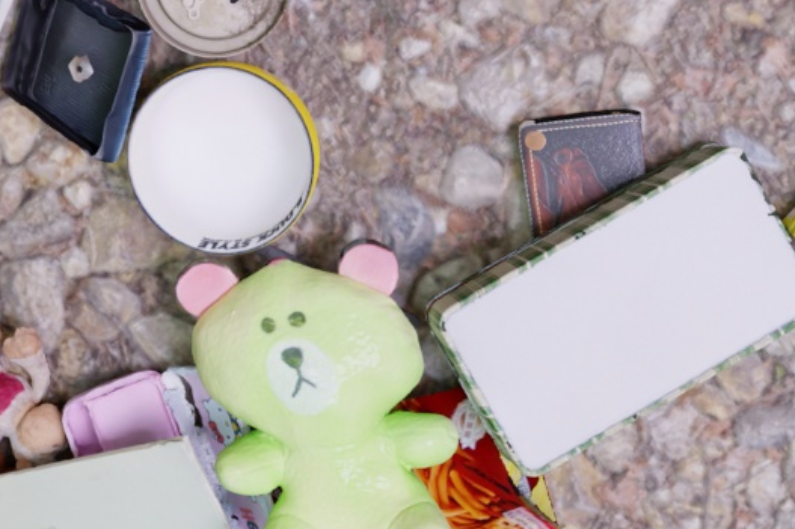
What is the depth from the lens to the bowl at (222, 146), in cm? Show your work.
Opposite edges: (124, 152), (319, 152)
Real size across the line of sight ~ 12.0 cm
Size in the image = 319 - 124 = 195 px
Focal length ~ 1380 px
Depth = focal length * real size / size in the image = 1380 * 12.0 / 195 = 84.9 cm
